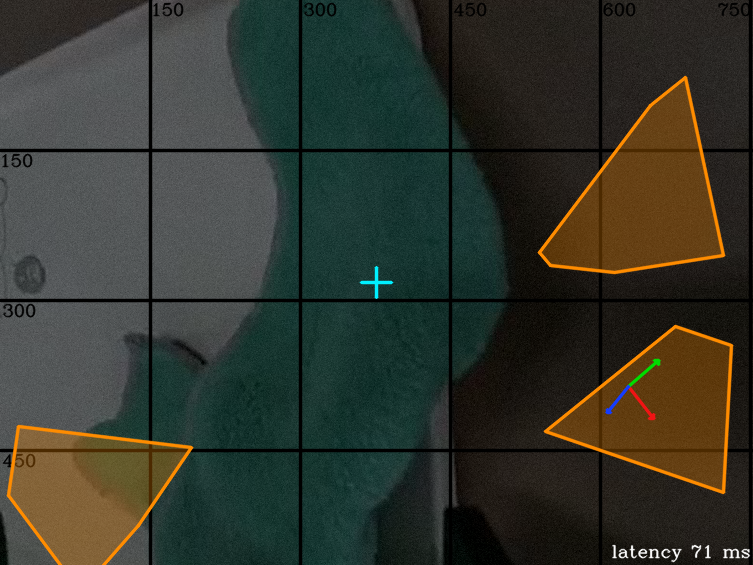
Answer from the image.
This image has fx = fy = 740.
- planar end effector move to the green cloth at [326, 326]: right 2.0 cm, then up 3.9 cm
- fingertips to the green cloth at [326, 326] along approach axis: 0.6 cm
